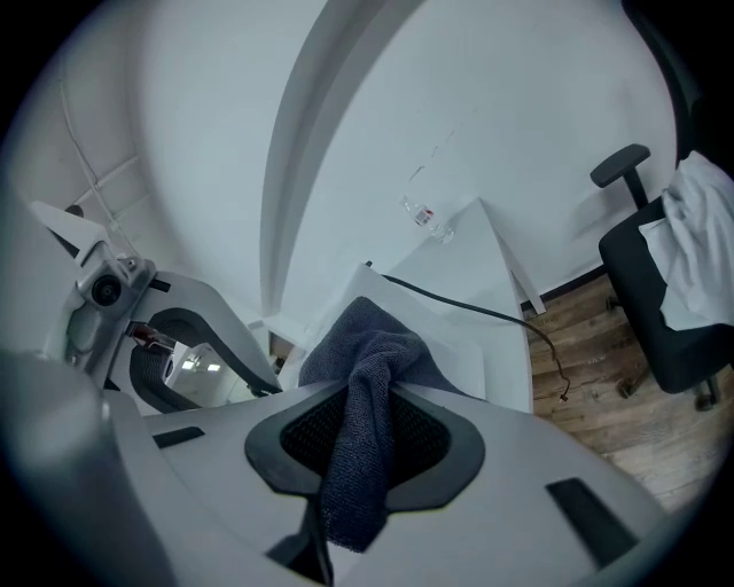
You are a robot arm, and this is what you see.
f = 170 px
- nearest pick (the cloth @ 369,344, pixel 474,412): pixel 474,412
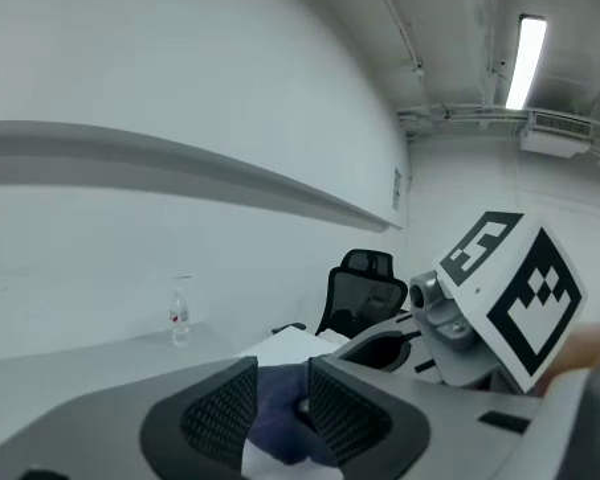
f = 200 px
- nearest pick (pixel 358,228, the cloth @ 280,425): the cloth @ 280,425
